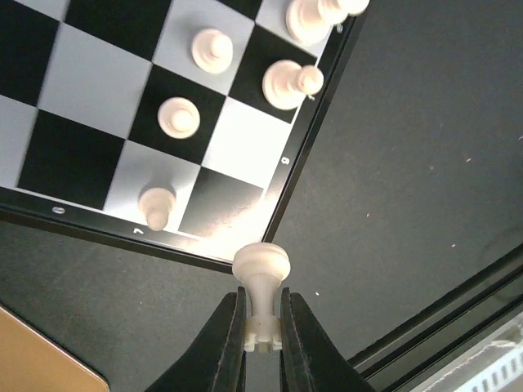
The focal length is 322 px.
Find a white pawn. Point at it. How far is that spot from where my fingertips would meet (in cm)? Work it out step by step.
Where the fingertips would meet: at (264, 308), depth ≈ 9.6 cm
White pawn: at (261, 273), depth ≈ 9.7 cm
Forward = object depth - fingertip depth = 9.7 - 9.6 = 0.1 cm
Right of the fingertips ≈ -0.1 cm
Down from the fingertips ≈ -1.0 cm
Distance = sqrt(forward^2 + right^2 + down^2) = sqrt(0.1^2 + (-0.1)^2 + (-1.0)^2) = 1.0 cm
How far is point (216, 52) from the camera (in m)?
0.120
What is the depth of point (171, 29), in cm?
12.2
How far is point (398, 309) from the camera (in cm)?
22.3
